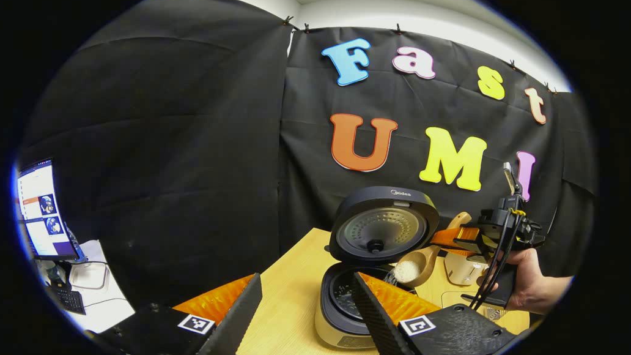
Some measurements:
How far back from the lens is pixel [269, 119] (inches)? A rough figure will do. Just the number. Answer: 35
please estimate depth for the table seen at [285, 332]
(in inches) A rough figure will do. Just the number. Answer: 12
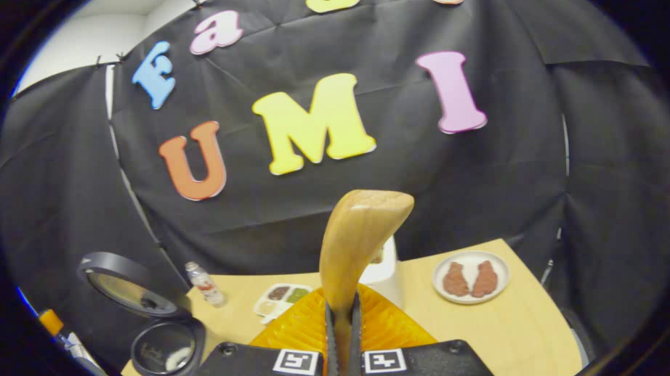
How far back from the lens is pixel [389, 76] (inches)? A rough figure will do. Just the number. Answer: 26
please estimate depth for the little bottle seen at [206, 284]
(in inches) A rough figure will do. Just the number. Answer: 23
